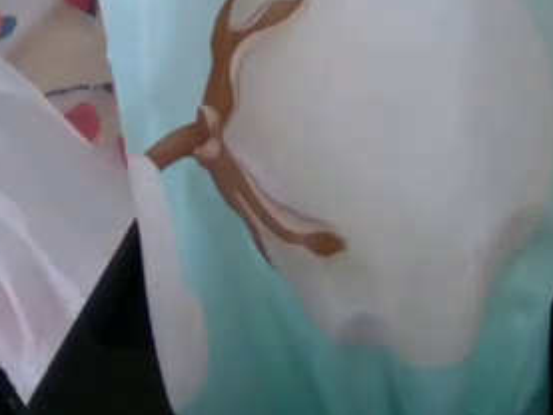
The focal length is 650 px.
Tell me the distance from the viewpoint to the spot at x=8, y=16. [inches] Round it. Answer: 9 in from the camera.
Which object lies further away from the lens, the spot at x=56, y=22 or the spot at x=24, y=348? Answer: Looks like the spot at x=56, y=22.
How far is the spot at x=194, y=350 located from the spot at x=56, y=54? [inches] Round it. Answer: Roughly 8 in.
From the camera, how far is the spot at x=66, y=194? [inches] Round it. Answer: It's about 7 in away.
If you stretched a string from the spot at x=66, y=194 straight to the spot at x=78, y=70, how long would it be? [inches] Round it. Answer: It comes to 4 in.
In this picture, how far from the camera is the spot at x=194, y=350? [inches] Round it. Answer: 3 in or so.
Estimate how far from the lens the spot at x=78, y=70 is. [inches] Round it. Answer: It's 10 in away.
Camera distance of the spot at x=56, y=54? [inches] Round it. Answer: It's roughly 10 in from the lens.
